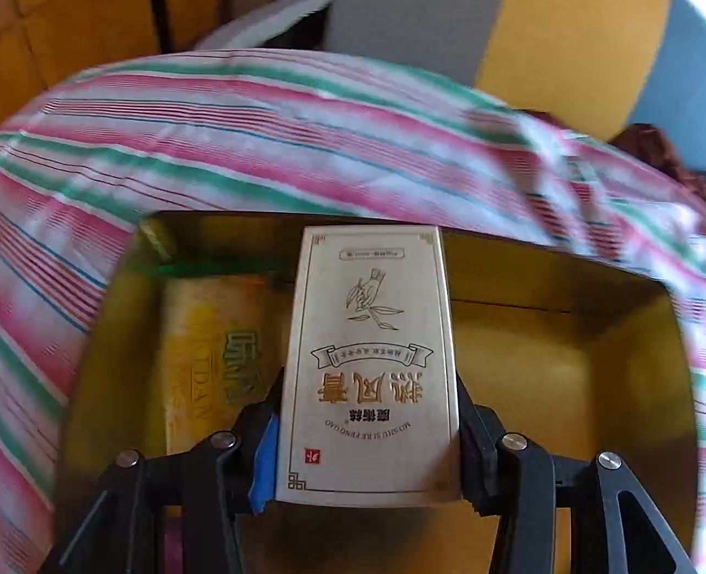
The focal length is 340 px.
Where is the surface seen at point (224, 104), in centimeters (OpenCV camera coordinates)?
(-11.5, -15.9, 24.8)

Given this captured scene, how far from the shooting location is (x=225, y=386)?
0.122 m

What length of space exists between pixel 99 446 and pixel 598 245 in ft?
1.019

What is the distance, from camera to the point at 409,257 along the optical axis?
0.115 metres

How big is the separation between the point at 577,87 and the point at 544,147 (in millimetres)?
557

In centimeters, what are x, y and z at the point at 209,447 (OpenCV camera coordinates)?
(-3.6, 3.9, 7.0)

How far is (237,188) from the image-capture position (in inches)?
8.00

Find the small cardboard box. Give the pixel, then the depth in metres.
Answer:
(369, 369), 0.095 metres

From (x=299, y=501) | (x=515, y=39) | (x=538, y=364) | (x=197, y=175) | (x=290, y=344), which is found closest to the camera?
(x=299, y=501)

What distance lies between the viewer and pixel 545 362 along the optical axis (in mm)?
157

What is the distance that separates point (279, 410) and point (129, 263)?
3.69 inches

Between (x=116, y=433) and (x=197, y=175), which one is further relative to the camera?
(x=197, y=175)

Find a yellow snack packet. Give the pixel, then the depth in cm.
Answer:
(211, 358), 12.7 cm

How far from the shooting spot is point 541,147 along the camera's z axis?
9.11 inches

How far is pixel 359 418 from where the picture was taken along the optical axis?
0.287 feet

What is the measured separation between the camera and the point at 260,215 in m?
0.128

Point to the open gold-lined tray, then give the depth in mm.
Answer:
[561, 337], 163 mm

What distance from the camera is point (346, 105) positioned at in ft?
0.815

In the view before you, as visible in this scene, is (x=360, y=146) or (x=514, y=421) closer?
(x=514, y=421)

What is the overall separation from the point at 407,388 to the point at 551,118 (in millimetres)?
449
